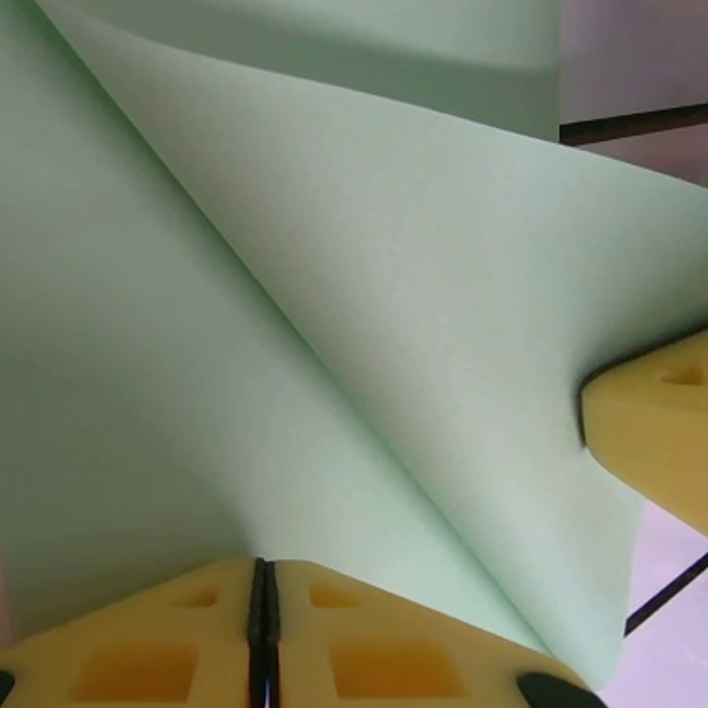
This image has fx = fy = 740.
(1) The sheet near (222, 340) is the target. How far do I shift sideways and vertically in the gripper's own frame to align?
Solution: It's 0.2 inches left and 1.2 inches up.
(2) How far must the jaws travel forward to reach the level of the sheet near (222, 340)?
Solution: Roughly 0.4 inches ahead of the tips.
